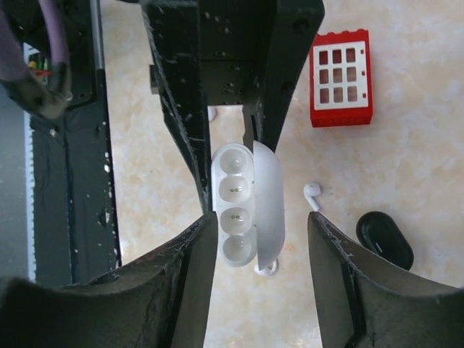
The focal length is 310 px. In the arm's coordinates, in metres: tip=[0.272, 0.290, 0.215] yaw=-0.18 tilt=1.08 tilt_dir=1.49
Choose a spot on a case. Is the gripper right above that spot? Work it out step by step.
Case: at (270, 206)
Going straight down, the gripper lands at: (264, 219)
Offset right in the picture: about 0.003 m
Offset up in the picture: about 0.007 m
Picture right, in the arm's axes = (cos(yaw), sin(yaw)) = (cos(-0.18), sin(-0.18)) = (0.984, -0.179)
Picture up, in the arm's axes = (-sin(yaw), cos(yaw)) = (0.179, 0.984)
Move = offset right * picture right + offset up * picture up = 0.003 * (0.984, -0.179) + 0.007 * (0.179, 0.984) = (0.004, 0.006) m
New position = tip + move = (0.272, 0.290) + (0.004, 0.006) = (0.276, 0.296) m
Distance to move = sqrt(0.004^2 + 0.006^2) = 0.007 m
Lined up (within 0.02 m)? 0.007 < 0.02, so yes
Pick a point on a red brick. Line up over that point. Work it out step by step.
Red brick: at (341, 76)
Going straight down, the gripper lands at: (264, 219)
Offset right in the picture: about 0.050 m
Offset up in the picture: about 0.160 m
Picture right, in the arm's axes = (cos(yaw), sin(yaw)) = (cos(-0.18), sin(-0.18)) = (0.984, -0.179)
Picture up, in the arm's axes = (-sin(yaw), cos(yaw)) = (0.179, 0.984)
Move = offset right * picture right + offset up * picture up = 0.050 * (0.984, -0.179) + 0.160 * (0.179, 0.984) = (0.078, 0.148) m
New position = tip + move = (0.272, 0.290) + (0.078, 0.148) = (0.350, 0.438) m
Distance to move = sqrt(0.078^2 + 0.148^2) = 0.167 m
Lined up before moving (within 0.02 m)? 0.167 >= 0.02, so no
